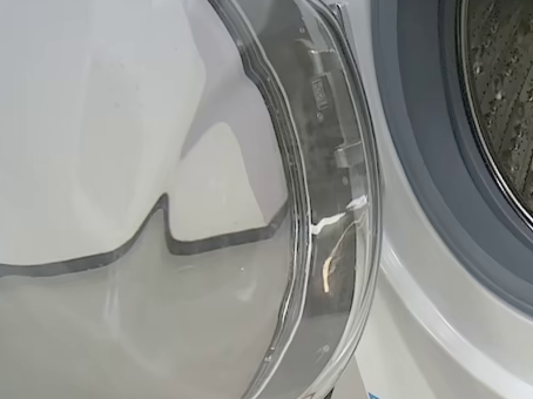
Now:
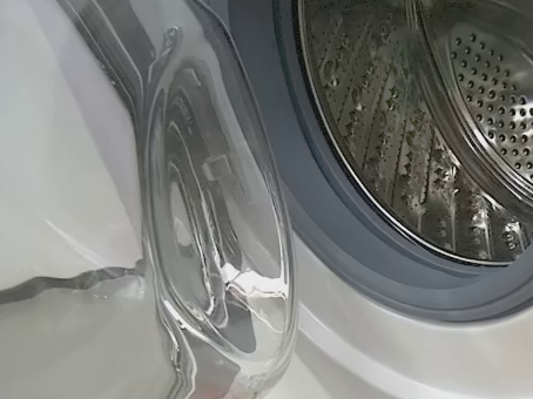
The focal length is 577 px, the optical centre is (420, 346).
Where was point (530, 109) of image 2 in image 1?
out of view
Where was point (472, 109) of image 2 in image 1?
out of view
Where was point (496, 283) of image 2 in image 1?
out of view
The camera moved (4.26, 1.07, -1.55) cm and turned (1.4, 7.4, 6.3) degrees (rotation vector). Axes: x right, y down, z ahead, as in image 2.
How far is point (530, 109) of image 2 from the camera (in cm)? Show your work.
Match in image 1: out of view, so can't triangulate
Depth ≈ 67.1 cm
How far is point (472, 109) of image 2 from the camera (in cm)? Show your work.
Match in image 1: out of view, so can't triangulate
Depth ≈ 70.9 cm
